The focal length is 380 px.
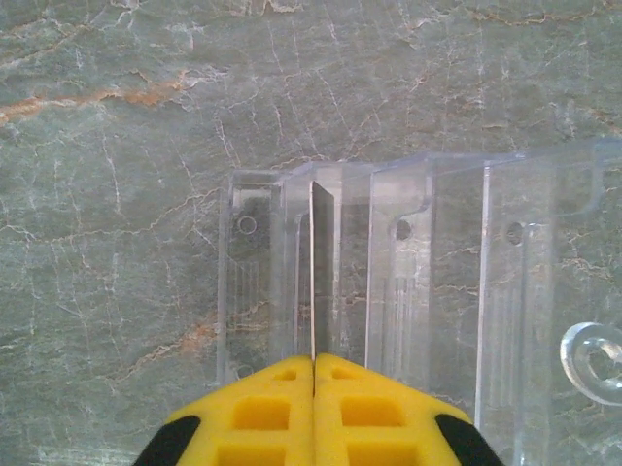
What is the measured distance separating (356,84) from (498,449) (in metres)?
0.180

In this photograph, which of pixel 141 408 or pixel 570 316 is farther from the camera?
pixel 570 316

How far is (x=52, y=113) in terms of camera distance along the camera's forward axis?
0.146 metres

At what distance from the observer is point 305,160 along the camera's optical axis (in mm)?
161

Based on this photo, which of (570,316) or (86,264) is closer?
(86,264)

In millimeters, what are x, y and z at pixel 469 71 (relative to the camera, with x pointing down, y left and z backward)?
(-72, -70, -171)

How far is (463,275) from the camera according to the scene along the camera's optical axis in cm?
17.1

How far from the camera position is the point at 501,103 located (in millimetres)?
174

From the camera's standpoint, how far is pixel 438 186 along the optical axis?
169 millimetres

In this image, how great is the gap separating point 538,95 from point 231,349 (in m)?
0.181

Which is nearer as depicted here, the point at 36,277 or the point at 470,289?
the point at 36,277

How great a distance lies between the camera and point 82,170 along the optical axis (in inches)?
5.84

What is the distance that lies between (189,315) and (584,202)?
0.623 ft

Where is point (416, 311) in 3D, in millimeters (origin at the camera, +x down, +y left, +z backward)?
(36, -45, -168)

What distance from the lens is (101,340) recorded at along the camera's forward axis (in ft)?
0.495

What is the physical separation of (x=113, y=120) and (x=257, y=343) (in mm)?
107

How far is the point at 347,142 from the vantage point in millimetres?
164
